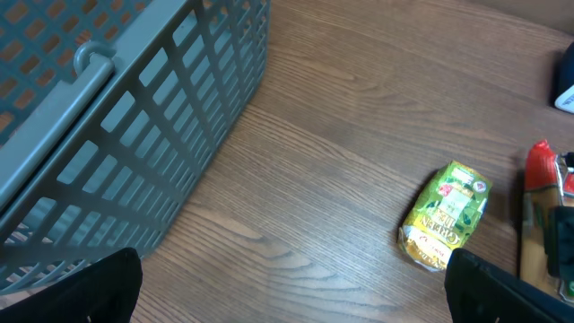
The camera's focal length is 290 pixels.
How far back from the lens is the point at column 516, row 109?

44.3 centimeters

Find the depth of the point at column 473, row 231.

34.8 centimeters

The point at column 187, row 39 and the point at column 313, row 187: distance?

25.4 centimeters

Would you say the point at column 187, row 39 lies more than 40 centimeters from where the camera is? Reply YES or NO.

NO

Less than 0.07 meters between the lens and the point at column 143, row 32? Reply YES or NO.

NO

